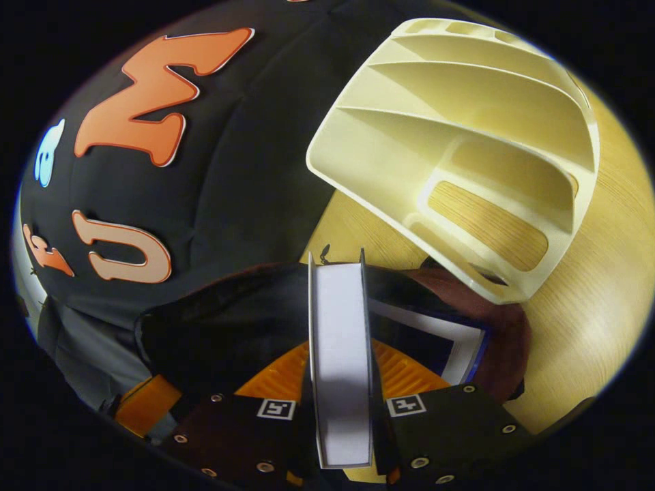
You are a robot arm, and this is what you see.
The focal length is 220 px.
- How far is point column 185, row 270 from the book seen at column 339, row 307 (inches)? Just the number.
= 20.2
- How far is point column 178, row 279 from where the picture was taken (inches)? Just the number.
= 19.1
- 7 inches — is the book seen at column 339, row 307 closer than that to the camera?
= yes
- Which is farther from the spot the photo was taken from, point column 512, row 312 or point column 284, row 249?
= point column 284, row 249
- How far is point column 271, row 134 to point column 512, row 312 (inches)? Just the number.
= 18.4
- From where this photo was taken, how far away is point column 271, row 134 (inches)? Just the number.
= 14.2
